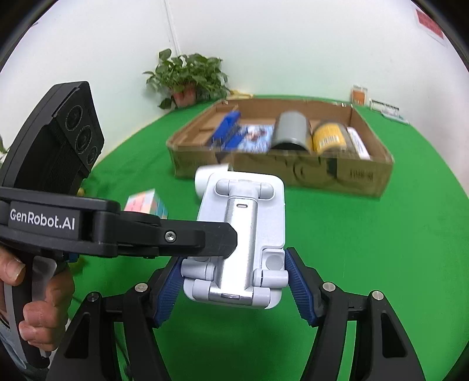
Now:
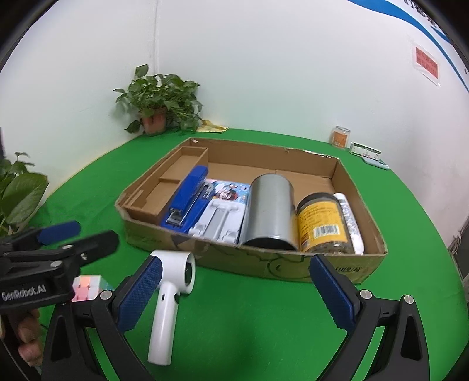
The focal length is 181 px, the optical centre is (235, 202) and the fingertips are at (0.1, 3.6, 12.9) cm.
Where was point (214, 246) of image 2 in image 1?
[248, 154]
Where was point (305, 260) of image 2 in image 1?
[322, 163]
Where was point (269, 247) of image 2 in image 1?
[290, 149]
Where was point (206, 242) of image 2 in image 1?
[242, 151]
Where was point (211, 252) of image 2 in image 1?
[247, 162]
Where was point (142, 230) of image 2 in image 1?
[191, 155]
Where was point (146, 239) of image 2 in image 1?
[193, 165]
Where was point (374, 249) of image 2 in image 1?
[381, 159]
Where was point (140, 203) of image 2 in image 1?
[186, 144]
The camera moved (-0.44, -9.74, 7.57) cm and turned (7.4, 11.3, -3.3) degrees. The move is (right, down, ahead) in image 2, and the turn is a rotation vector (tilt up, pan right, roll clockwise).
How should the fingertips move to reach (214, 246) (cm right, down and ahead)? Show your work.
Match in image 1: (248, 154)
Lens distortion: small
With the camera's turn undone = (248, 154) rotated by (-7.4, -11.3, 3.3) degrees = (214, 178)
Disparity in y = 178 − 246 = -68 px
Pixels from centre = 178 − 202 = -24 px
Depth = (focal length × move down − pixels from centre × move ahead) ÷ disparity = (181 × (-9.74) − (-24) × 7.57) ÷ (-68) = (-1762.94 − (-181.68)) ÷ (-68) = -1581.26 ÷ (-68) = 23.3 cm
Right of the camera ≈ -2.8 cm
Down from the camera ≈ 5.9 cm
Offset = (right, down, depth) − fingertips = (-2.8, 5.9, 23.3) − (0.1, 3.6, 12.9) = (-2.9, 2.3, 10.4) cm
Between the fingers? no
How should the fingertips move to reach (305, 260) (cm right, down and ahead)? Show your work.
Match in image 1: (322, 163)
Lens distortion: too large to triangulate
Estimated depth ≈ 21.5 cm
Right of the camera ≈ 9.1 cm
Down from the camera ≈ 7.6 cm
Offset = (right, down, depth) − fingertips = (9.1, 7.6, 21.5) − (0.1, 3.6, 12.9) = (9.0, 4.0, 8.6) cm
Between the fingers? no
